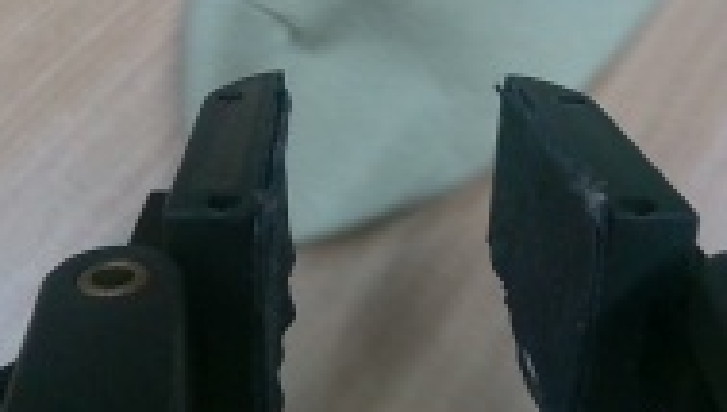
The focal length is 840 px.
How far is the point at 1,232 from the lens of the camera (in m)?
0.140

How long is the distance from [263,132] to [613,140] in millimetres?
37

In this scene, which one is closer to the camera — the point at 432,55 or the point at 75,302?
the point at 75,302

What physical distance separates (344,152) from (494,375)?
0.043m

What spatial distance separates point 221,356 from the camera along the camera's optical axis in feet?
0.263

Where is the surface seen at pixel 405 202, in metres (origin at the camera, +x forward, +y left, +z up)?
(0.141, -0.007, 0.001)

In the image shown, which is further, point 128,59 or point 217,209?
point 128,59

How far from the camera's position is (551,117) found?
93mm

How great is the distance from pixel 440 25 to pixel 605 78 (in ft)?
0.100

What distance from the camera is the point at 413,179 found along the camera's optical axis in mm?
142

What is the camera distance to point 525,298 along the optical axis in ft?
0.315

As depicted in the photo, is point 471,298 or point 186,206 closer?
point 186,206

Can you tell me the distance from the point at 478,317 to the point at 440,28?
0.170 ft

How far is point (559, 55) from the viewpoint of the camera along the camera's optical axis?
14.9 cm

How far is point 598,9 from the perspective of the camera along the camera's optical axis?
0.151 metres

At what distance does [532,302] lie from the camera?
93 millimetres

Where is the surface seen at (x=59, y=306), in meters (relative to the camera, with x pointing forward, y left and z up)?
(0.069, 0.025, -0.008)

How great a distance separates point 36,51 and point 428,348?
8.8 cm

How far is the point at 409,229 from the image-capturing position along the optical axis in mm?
140

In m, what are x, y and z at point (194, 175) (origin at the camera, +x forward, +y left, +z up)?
(0.082, 0.017, 0.003)

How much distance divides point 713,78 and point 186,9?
9.5 centimetres
